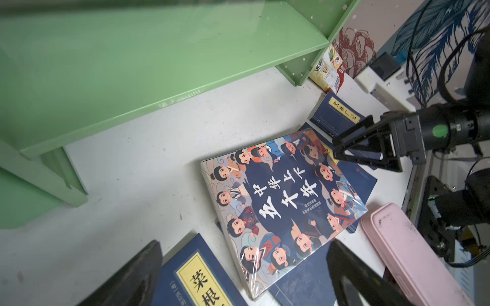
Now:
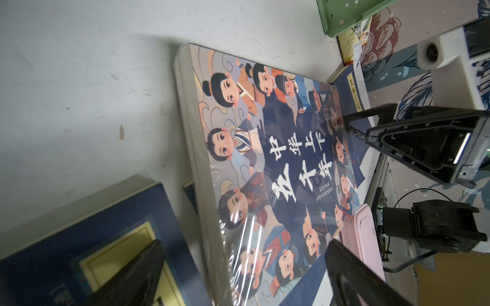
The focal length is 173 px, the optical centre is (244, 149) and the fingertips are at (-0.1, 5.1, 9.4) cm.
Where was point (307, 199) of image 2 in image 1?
[292, 214]
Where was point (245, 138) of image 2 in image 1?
[236, 191]
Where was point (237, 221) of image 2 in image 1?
[239, 233]
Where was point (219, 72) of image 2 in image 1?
[217, 167]
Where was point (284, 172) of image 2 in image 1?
[268, 202]
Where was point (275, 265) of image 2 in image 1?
[270, 256]
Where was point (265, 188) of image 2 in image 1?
[254, 214]
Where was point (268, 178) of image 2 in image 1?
[255, 208]
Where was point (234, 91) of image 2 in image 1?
[226, 171]
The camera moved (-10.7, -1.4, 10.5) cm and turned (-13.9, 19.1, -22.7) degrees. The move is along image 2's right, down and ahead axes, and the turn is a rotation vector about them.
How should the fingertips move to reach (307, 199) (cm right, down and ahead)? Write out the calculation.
Same point in image 1: (292, 214)
Lens distortion: small
Corrected for the turn = (292, 214) rotated by (13.9, -19.1, 22.7) degrees = (215, 171)
Disparity in x = 215 - 307 = -92 px
Pixels from centre = 215 - 244 = -29 px
Depth = (focal length × move right - pixels from centre × move ahead) / disparity = (173 × (-10.7) - (-29) × 10.5) / (-92) = (-1851.1 - (-304.5)) / (-92) = -1546.6 / (-92) = 16.8 cm
Right of the camera ≈ 6.2 cm
Down from the camera ≈ 4.5 cm
Offset = (right, down, depth) - fingertips = (6.2, 4.5, 16.8) - (-0.1, 5.1, 9.4) = (6.3, -0.6, 7.4) cm
Between the fingers? no
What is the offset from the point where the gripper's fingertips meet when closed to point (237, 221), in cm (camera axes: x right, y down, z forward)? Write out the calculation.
Same point in image 1: (239, 233)
Lens distortion: small
Corrected for the turn = (239, 233) rotated by (13.9, -19.1, 22.7) degrees = (157, 172)
Disparity in x = 157 - 237 = -80 px
Pixels from centre = 157 - 244 = -87 px
Depth = (focal length × move right - pixels from centre × move ahead) / disparity = (173 × (-10.7) - (-87) × 10.5) / (-80) = (-1851.1 - (-913.5)) / (-80) = -937.6 / (-80) = 11.7 cm
Right of the camera ≈ -0.4 cm
Down from the camera ≈ 4.6 cm
Offset = (right, down, depth) - fingertips = (-0.4, 4.6, 11.7) - (-0.1, 5.1, 9.4) = (-0.3, -0.5, 2.3) cm
Between the fingers? no
